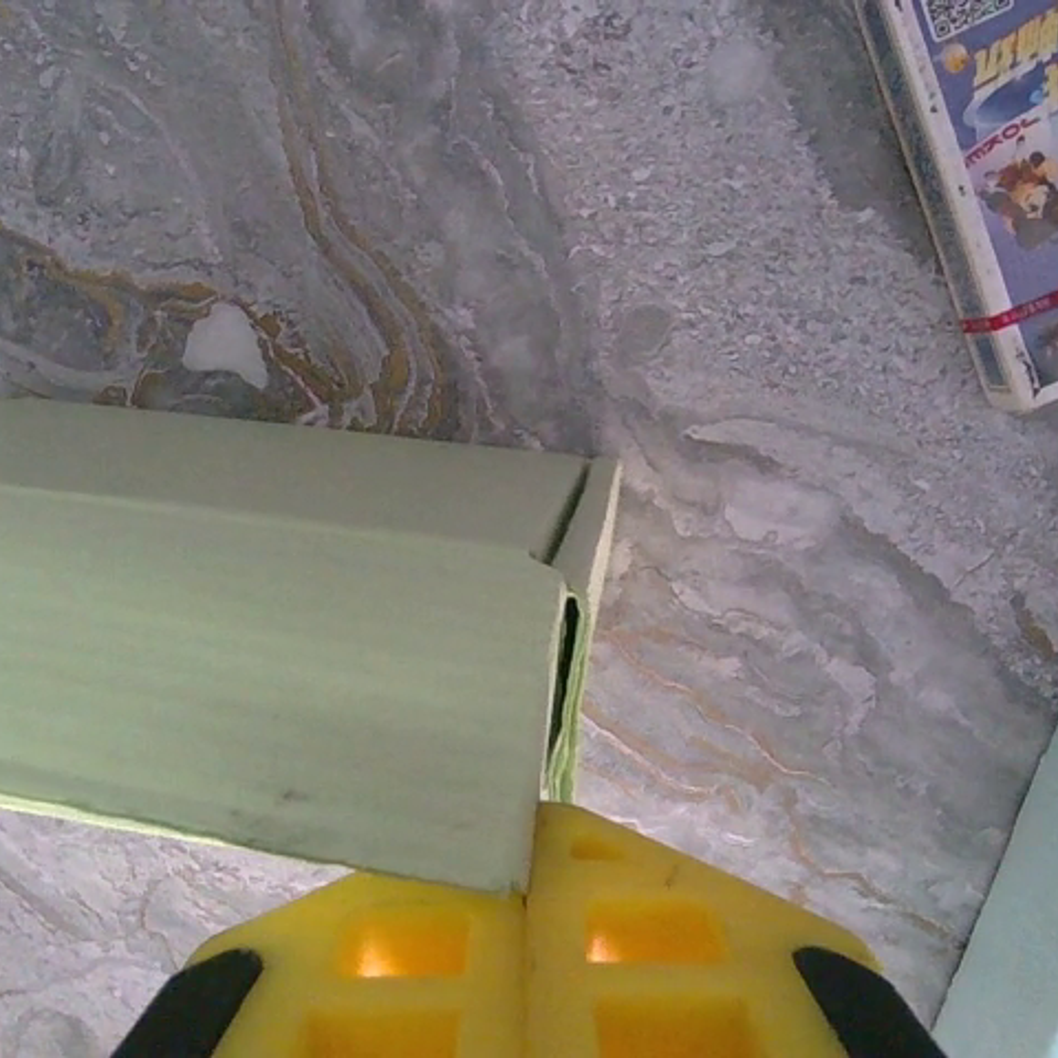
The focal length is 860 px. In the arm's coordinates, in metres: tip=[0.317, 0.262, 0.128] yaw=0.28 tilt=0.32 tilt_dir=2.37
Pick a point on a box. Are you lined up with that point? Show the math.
Box: at (1054, 122)
Spot straight below the gripper: (599, 602)
Gap right in the image: about 0.083 m
Gap up in the image: about 0.096 m
Image right, in the arm's axes = (cos(yaw), sin(yaw)) = (cos(0.28), sin(0.28)) = (0.961, 0.276)
Image up, in the arm's axes = (-sin(yaw), cos(yaw)) = (-0.276, 0.961)
Move = gap right * image right + gap up * image up = 0.083 * (0.961, 0.276) + 0.096 * (-0.276, 0.961) = (0.053, 0.115) m
New position = tip + move = (0.317, 0.262) + (0.053, 0.115) = (0.370, 0.377) m
Distance to move = sqrt(0.053^2 + 0.115^2) = 0.127 m
Lined up (within 0.02 m)? 0.127 >= 0.02, so no
